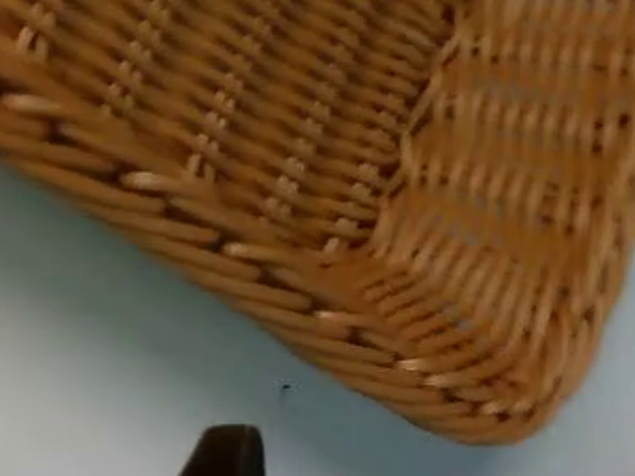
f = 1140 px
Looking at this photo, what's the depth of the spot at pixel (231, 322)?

That's 28.3 cm.

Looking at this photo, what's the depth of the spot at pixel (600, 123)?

That's 28.4 cm.

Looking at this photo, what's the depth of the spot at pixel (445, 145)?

That's 30.1 cm.

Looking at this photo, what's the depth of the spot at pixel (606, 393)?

That's 38.6 cm.

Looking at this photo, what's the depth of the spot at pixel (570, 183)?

That's 27.9 cm.

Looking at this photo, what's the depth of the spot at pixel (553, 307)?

That's 26.5 cm.

